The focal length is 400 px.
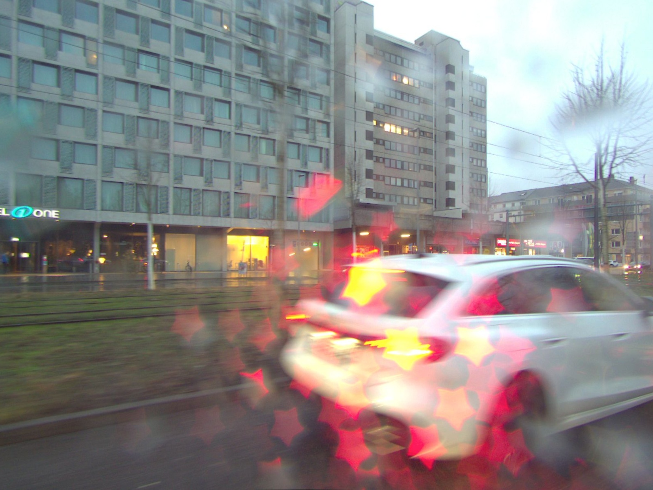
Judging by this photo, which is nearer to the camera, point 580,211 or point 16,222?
point 16,222

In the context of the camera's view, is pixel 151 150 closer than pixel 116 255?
Yes

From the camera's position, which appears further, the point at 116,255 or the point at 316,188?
the point at 316,188

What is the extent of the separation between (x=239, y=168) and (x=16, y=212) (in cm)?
1848

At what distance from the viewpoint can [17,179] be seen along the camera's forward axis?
1154 inches

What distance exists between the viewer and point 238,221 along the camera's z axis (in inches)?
1524

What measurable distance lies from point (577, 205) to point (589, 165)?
40.5 m

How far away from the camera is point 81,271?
31.6m

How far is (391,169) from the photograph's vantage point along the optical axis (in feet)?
216

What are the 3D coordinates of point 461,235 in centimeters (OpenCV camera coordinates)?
(1904, -124, 5791)

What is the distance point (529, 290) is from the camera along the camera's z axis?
3.07 metres

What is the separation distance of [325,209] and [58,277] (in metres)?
26.2

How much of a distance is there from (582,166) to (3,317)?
14762 millimetres

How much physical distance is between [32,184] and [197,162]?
1324cm

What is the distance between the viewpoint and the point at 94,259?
109ft

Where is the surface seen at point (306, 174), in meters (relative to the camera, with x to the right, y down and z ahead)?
(-2.23, -7.34, 43.54)

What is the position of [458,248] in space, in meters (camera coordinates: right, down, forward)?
(18.47, 0.40, 57.44)

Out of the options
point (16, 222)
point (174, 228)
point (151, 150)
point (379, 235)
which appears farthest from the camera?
point (379, 235)

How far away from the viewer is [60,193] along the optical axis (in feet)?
105

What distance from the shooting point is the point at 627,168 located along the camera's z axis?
1097cm

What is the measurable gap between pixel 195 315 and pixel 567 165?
1122 cm

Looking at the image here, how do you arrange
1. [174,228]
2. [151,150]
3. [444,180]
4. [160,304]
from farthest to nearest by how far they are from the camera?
1. [444,180]
2. [174,228]
3. [151,150]
4. [160,304]

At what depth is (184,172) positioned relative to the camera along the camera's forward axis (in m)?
36.0
